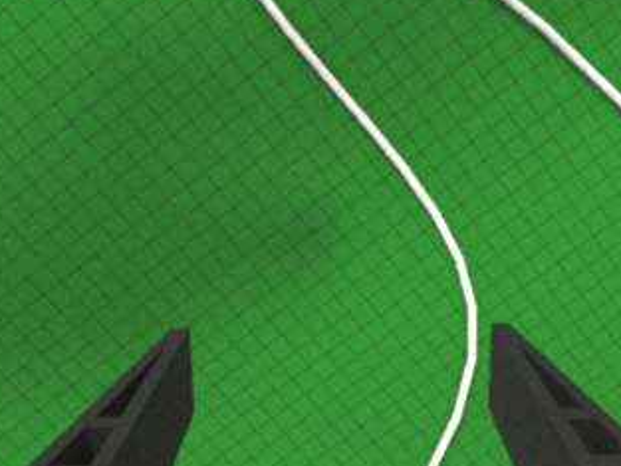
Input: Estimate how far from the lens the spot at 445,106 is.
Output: approx. 20.8 cm
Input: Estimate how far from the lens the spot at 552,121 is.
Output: approx. 20.9 cm
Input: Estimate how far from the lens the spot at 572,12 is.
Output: approx. 19.7 cm
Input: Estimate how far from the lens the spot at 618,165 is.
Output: approx. 21.3 cm
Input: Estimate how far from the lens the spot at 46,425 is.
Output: approx. 24.8 cm
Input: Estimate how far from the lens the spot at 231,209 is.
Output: approx. 22.1 cm
